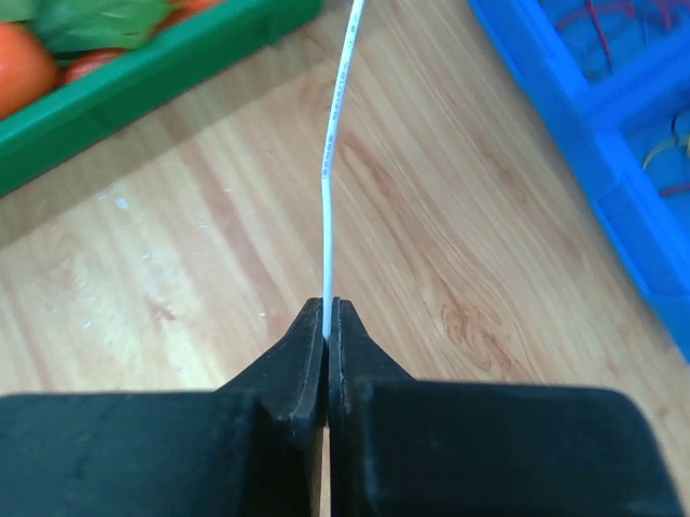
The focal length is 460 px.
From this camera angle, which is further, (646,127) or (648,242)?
(646,127)

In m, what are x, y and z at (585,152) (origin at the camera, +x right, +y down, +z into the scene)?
(0.140, -0.062, 0.274)

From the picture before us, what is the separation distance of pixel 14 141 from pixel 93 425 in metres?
0.265

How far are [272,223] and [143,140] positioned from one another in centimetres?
10.3

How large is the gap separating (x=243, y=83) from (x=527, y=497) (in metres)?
0.324

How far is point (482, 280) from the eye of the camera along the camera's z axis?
298mm

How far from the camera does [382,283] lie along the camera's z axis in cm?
29.3

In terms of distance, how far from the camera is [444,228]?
0.303m

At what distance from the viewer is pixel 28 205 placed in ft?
0.938

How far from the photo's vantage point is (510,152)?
1.038ft

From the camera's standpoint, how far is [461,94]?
0.322 metres

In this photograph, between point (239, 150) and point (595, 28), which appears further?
point (595, 28)

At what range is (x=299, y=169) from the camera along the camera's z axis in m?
0.304

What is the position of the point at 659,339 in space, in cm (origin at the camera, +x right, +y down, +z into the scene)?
(19.9, 5.2, 29.9)

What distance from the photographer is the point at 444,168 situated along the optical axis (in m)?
0.311

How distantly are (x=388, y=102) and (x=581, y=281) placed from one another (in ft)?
0.568

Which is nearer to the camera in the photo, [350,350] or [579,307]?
[350,350]
